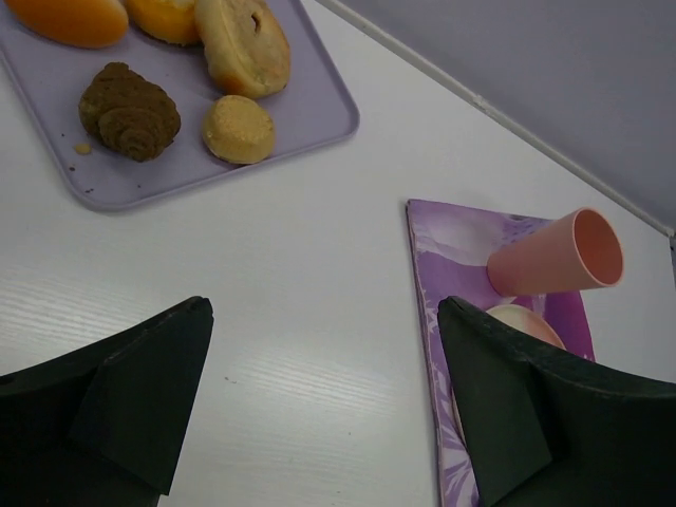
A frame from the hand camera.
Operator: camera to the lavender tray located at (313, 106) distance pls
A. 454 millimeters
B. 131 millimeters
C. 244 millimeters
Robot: A.
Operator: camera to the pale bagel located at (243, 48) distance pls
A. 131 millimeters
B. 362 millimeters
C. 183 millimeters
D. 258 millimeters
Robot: B.
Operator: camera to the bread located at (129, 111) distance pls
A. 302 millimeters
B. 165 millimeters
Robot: A.
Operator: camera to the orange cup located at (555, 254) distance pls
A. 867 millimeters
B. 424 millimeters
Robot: B.
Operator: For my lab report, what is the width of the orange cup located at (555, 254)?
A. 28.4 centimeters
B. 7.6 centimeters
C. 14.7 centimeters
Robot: B.
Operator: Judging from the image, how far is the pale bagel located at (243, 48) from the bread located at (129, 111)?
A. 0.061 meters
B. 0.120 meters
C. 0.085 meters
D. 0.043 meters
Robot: B.
